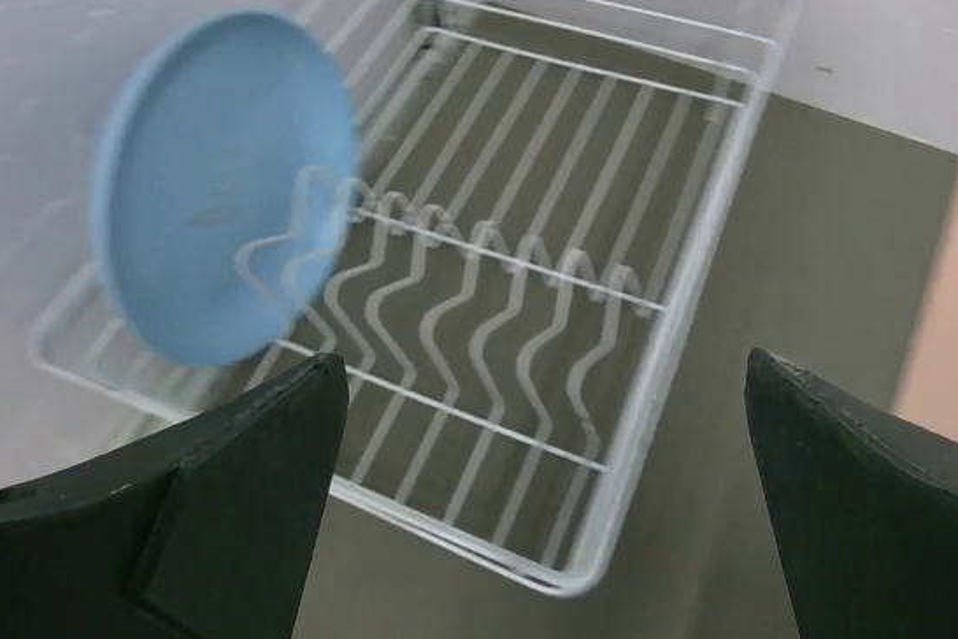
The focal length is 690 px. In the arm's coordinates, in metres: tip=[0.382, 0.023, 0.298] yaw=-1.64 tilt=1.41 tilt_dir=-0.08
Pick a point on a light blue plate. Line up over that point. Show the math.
Light blue plate: at (239, 104)
Spot straight below the gripper: (523, 558)
Gap right in the image ≈ -0.165 m
Gap up in the image ≈ 0.219 m
Image right, in the arm's axes = (cos(yaw), sin(yaw)) = (cos(-1.64), sin(-1.64)) = (-0.069, -0.998)
Image up, in the arm's axes = (-sin(yaw), cos(yaw)) = (0.998, -0.069)
Move = gap right * image right + gap up * image up = -0.165 * (-0.069, -0.998) + 0.219 * (0.998, -0.069) = (0.230, 0.150) m
Target = tip + move = (0.382, 0.023) + (0.230, 0.150) = (0.612, 0.173) m
Distance to move = sqrt(0.230^2 + 0.150^2) = 0.275 m
Lined up before the move (within 0.02 m)? 0.275 >= 0.02, so no
